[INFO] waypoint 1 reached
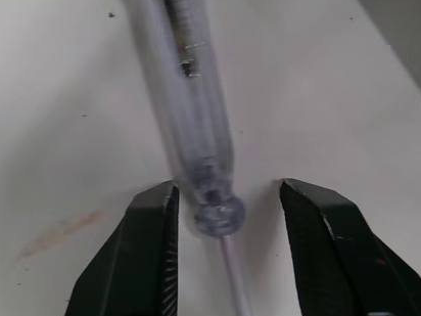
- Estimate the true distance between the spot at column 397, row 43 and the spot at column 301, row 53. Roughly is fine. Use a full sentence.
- Measured point to point, the spot at column 397, row 43 and the spot at column 301, row 53 are 2 centimeters apart.
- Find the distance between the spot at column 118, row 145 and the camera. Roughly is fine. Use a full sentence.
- In camera coordinates, the spot at column 118, row 145 has a depth of 10 centimeters.
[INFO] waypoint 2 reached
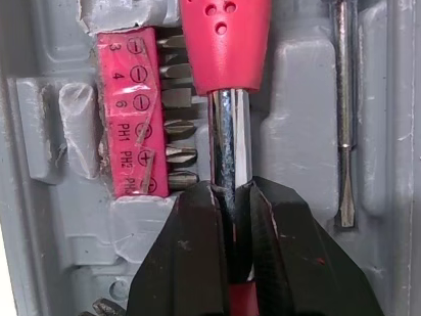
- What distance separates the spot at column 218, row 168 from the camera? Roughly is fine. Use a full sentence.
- Measured from the camera, the spot at column 218, row 168 is 10 centimeters away.
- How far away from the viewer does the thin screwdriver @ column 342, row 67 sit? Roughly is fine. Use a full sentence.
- The thin screwdriver @ column 342, row 67 appears at a camera distance of 11 centimeters.
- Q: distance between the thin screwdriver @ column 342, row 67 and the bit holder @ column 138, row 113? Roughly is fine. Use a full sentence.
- Going straight from the thin screwdriver @ column 342, row 67 to the bit holder @ column 138, row 113 covers 6 centimeters.
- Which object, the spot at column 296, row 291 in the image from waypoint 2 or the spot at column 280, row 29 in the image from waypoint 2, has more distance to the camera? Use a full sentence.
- Comparing the spot at column 296, row 291 in the image from waypoint 2 with the spot at column 280, row 29 in the image from waypoint 2, the object at greater depth is the spot at column 280, row 29 in the image from waypoint 2.
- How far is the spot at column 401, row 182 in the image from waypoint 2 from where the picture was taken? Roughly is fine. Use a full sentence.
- The range from the camera to the spot at column 401, row 182 in the image from waypoint 2 is 10 centimeters.
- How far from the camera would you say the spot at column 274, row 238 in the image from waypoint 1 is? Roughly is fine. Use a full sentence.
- The distance between the lens and the spot at column 274, row 238 in the image from waypoint 1 is 11 centimeters.
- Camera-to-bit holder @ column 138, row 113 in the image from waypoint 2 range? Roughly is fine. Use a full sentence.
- The picture puts the bit holder @ column 138, row 113 in the image from waypoint 2 at a depth of 11 centimeters.
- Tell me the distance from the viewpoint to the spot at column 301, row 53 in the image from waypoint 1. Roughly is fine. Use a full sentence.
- The distance between the lens and the spot at column 301, row 53 in the image from waypoint 1 is 9 centimeters.
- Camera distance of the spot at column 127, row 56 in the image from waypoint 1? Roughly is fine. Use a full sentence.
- Measured from the camera, the spot at column 127, row 56 in the image from waypoint 1 is 9 centimeters away.
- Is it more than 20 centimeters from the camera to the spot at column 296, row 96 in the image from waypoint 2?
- no
